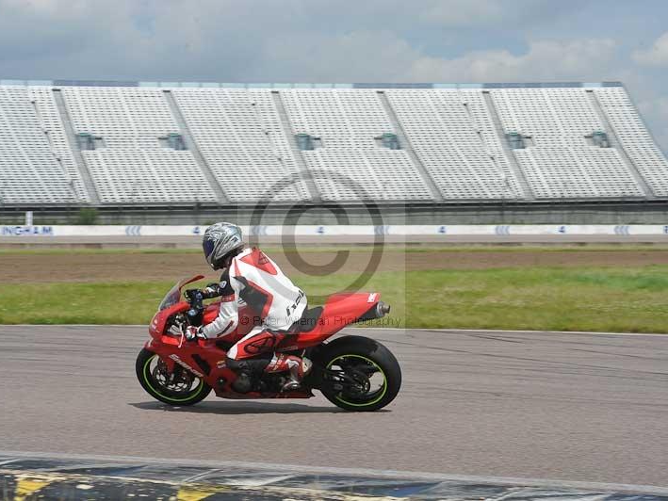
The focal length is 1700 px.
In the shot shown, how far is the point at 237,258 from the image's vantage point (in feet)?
42.5

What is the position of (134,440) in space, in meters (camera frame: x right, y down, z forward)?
(-1.34, 1.27, 11.37)

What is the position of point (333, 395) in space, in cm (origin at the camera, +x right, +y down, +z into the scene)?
(-1, 115, 1341)

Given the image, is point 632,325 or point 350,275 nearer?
point 632,325

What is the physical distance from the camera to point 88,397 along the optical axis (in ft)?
47.2

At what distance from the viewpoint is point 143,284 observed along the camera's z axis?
38.0m

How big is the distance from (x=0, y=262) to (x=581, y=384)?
40.8 m

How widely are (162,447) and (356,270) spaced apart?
42231 millimetres

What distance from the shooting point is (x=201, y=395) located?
13.9m

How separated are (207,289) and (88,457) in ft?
10.6

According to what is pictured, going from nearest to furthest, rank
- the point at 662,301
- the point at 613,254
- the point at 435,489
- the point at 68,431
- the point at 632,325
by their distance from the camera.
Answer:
1. the point at 435,489
2. the point at 68,431
3. the point at 632,325
4. the point at 662,301
5. the point at 613,254

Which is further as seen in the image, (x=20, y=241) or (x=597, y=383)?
(x=20, y=241)

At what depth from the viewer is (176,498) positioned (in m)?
8.07

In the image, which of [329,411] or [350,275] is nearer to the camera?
[329,411]

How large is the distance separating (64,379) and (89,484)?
7.98m

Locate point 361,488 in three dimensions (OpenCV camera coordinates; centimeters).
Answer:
(14, 118, 845)

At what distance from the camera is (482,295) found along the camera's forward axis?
112 ft

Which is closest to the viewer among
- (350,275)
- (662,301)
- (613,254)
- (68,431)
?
(68,431)

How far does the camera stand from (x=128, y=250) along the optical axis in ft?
221

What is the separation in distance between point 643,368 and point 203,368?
6.31 meters

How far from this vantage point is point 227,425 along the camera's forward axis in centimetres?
1253

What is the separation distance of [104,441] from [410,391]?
451 centimetres

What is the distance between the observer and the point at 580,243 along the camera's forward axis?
76335 millimetres
